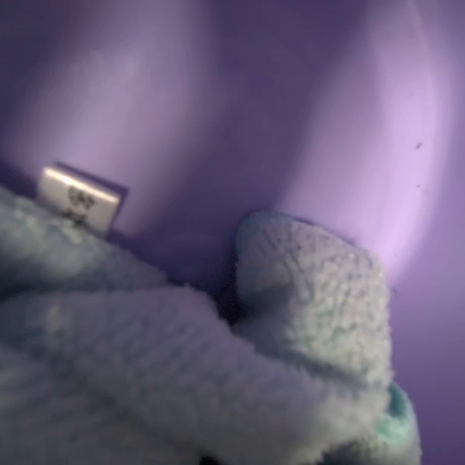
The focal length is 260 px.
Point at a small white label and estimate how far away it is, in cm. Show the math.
Location: (79, 201)
Opposite edges: (68, 217), (85, 179)
Span in the image = √((85 − 68)² + (217 − 179)²) = 42 px
Physical span ≈ 1.0 cm
Depth = focal length × physical span ÷ span in the image = 260 × 1.0 ÷ 42 = 6.2 cm
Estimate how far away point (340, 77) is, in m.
0.068
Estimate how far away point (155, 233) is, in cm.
7.5
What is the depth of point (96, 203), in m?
0.065
